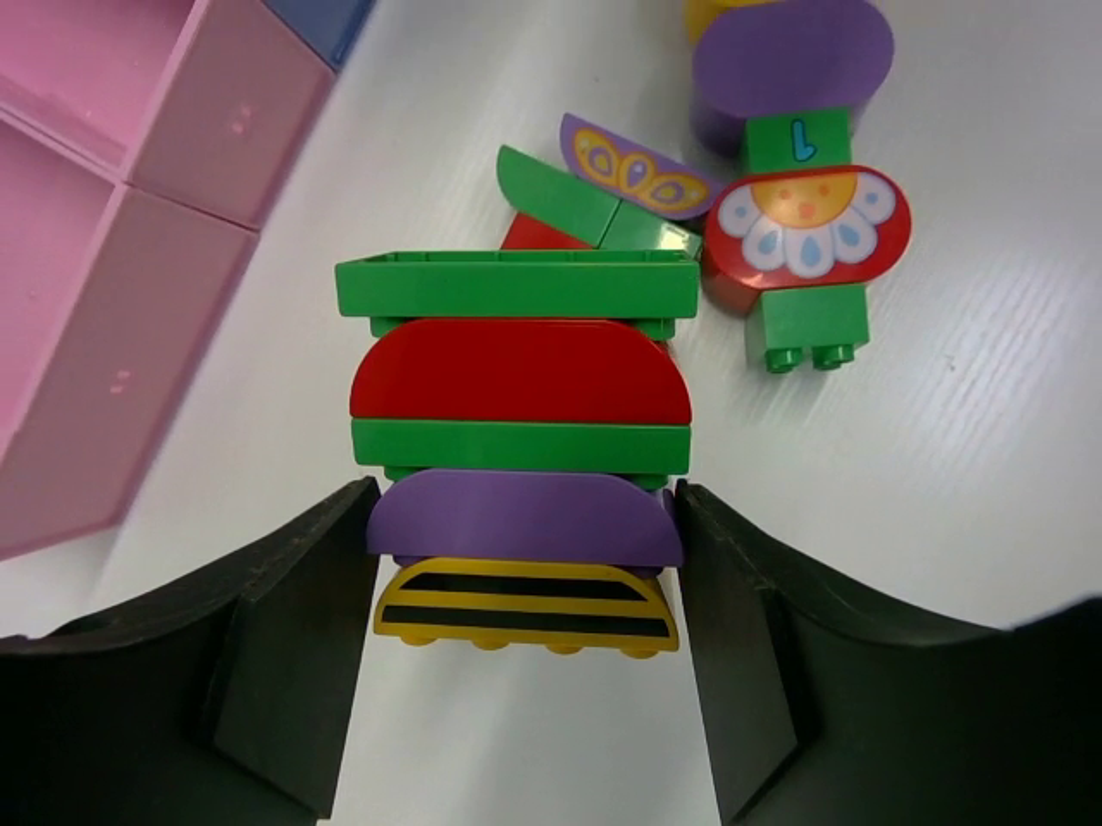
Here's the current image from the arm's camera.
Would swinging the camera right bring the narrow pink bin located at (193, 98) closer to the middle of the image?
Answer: no
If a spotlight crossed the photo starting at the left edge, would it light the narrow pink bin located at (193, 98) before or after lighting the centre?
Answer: before
